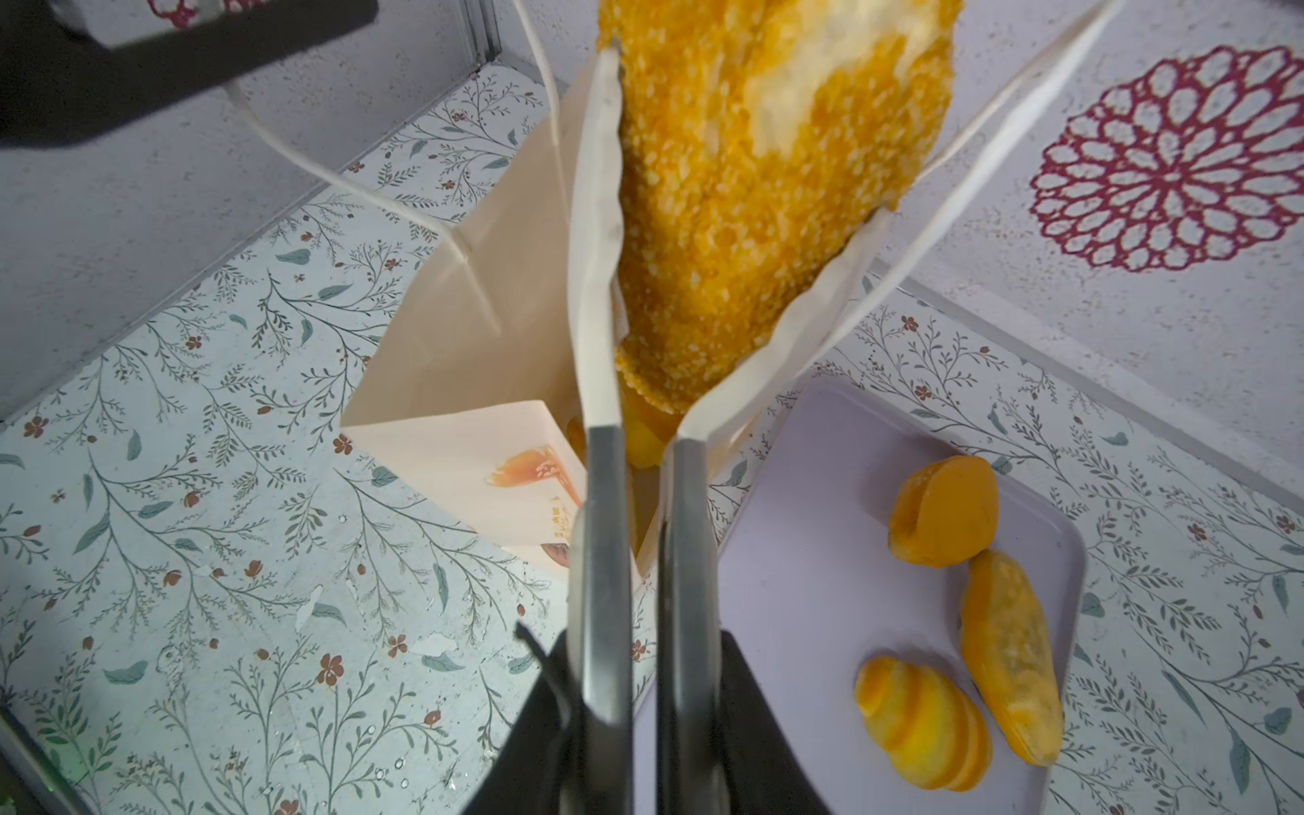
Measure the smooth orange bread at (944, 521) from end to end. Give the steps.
Real size: about 7.9 cm
Endpoints: (944, 460), (944, 567)
Size in pixels = 567 - 460 = 107 px
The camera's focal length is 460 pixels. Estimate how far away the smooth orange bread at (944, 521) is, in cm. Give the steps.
Distance from the camera = focal length * real size / size in pixels = 460 * 7.9 / 107 = 34.0 cm
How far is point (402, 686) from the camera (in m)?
0.329
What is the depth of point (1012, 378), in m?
0.467
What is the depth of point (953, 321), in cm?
49.1
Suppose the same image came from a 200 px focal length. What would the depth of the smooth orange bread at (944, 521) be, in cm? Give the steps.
Distance from the camera = focal length * real size / size in pixels = 200 * 7.9 / 107 = 14.8 cm
